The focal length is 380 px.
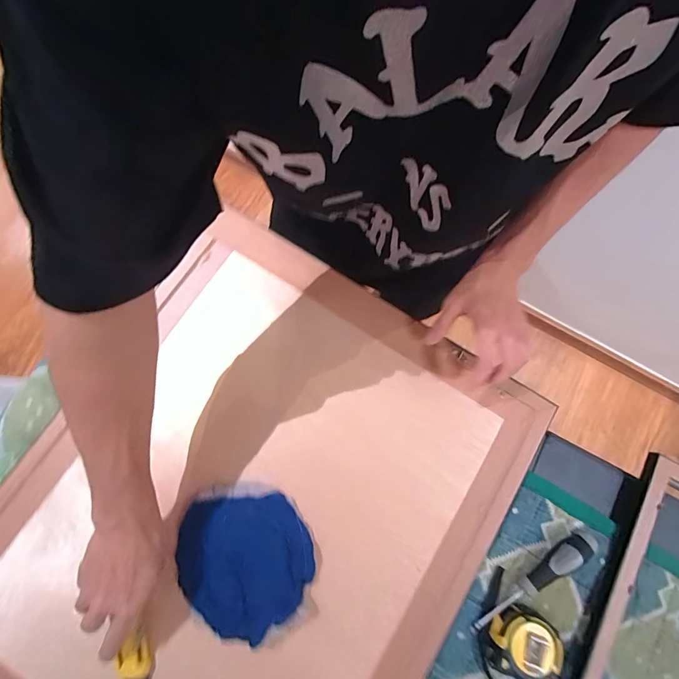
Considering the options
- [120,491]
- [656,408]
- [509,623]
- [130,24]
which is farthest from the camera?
[656,408]

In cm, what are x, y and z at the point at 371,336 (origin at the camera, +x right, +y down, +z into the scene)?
(4.1, -0.4, 48.9)

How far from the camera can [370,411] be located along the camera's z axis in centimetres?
48.5

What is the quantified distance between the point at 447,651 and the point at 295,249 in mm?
508

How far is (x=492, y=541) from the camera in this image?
444 millimetres

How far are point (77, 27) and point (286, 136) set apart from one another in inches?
4.55

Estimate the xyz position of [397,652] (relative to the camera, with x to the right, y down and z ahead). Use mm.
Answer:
(62, 334, 401)

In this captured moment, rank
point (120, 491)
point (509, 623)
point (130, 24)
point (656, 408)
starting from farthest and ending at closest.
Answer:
1. point (656, 408)
2. point (509, 623)
3. point (120, 491)
4. point (130, 24)

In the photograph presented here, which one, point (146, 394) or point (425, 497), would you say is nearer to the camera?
point (146, 394)

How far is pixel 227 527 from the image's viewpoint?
424 mm

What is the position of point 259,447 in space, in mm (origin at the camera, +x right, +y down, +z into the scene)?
(-97, 131, 453)

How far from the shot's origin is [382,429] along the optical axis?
478mm

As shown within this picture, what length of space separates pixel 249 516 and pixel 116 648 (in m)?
0.162

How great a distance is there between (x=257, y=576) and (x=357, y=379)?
0.806 feet

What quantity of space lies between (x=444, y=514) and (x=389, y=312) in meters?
0.255

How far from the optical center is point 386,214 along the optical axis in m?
0.433

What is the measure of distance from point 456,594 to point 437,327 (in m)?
0.303

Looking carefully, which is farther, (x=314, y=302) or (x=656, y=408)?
(x=656, y=408)

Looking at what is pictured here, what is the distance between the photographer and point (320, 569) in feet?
1.394

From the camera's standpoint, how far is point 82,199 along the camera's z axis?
22.8 cm

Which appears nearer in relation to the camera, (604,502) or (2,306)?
(604,502)

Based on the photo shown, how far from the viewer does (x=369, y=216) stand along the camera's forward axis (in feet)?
1.514

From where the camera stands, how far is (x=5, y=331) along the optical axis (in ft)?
4.144
